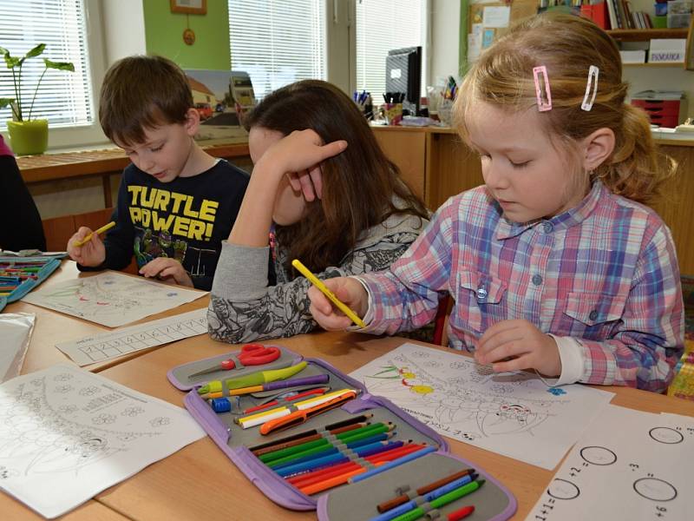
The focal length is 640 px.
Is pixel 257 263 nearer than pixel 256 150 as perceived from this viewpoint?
Yes

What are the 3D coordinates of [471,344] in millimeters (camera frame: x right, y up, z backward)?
(212, -142, -1083)

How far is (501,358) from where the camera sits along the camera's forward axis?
0.82 meters

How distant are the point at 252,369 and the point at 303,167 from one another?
0.39 meters

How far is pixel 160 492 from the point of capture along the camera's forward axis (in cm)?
61

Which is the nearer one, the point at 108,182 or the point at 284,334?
the point at 284,334

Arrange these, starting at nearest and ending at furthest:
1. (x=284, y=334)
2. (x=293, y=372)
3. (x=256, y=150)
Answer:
(x=293, y=372)
(x=284, y=334)
(x=256, y=150)

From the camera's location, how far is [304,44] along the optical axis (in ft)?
12.9

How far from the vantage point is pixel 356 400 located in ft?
2.52

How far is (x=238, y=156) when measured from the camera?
9.48ft

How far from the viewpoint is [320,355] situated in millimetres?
948

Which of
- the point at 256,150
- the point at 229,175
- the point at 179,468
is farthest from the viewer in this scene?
the point at 229,175

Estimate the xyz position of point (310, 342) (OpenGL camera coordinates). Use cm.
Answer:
(-6, -13, -100)

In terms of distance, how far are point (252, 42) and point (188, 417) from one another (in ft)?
10.4

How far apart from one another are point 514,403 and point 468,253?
335mm

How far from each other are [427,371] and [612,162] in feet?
1.38

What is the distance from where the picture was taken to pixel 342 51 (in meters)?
4.14

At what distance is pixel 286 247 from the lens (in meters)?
1.34

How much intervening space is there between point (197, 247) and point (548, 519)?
48.9 inches

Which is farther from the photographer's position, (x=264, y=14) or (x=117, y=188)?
(x=264, y=14)

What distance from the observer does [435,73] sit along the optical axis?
219 inches

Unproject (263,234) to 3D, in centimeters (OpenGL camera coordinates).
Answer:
(-14, 4, -106)

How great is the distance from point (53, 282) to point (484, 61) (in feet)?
3.29
